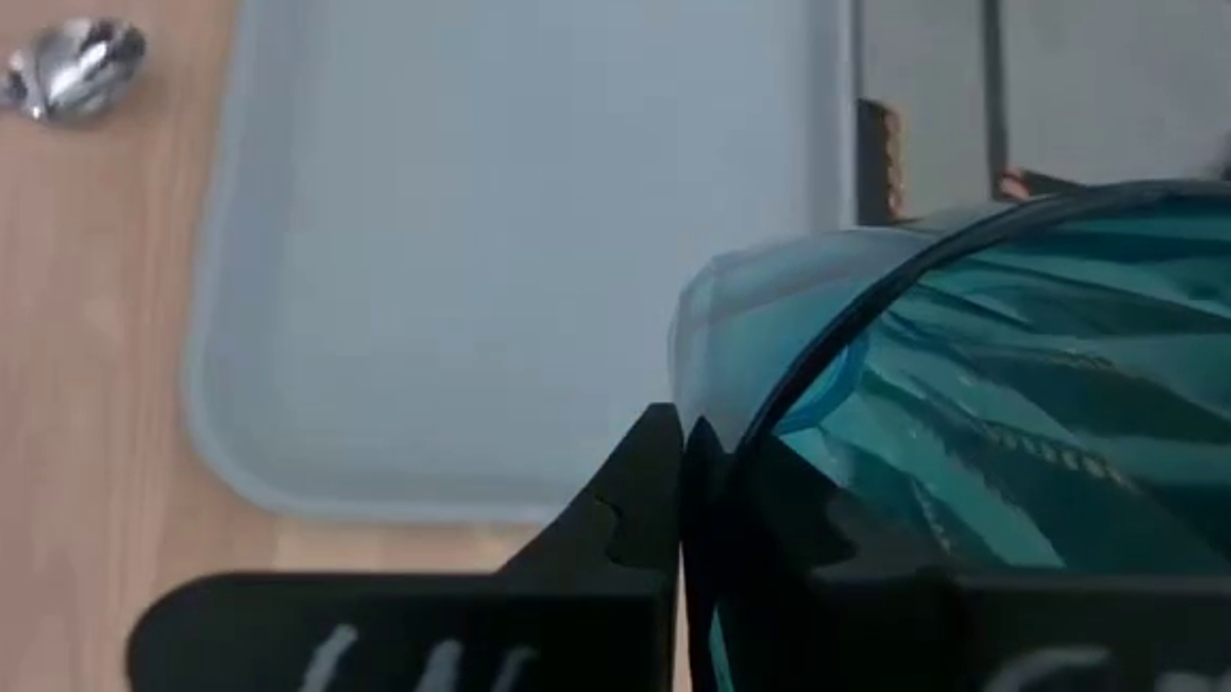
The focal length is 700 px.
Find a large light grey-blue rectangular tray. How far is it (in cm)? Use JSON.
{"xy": [527, 182], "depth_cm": 37.3}
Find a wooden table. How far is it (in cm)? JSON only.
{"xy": [56, 394], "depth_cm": 28.9}
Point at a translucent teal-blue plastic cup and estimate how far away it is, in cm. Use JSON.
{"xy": [1036, 416], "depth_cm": 13.2}
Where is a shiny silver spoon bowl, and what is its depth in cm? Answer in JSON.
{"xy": [84, 67], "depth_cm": 29.8}
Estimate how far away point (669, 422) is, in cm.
9.8
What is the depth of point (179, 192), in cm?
31.5
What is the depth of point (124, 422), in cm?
29.6
